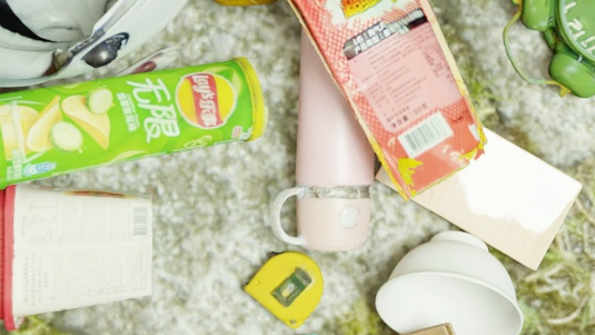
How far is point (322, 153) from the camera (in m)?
0.805
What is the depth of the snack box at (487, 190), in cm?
86.3
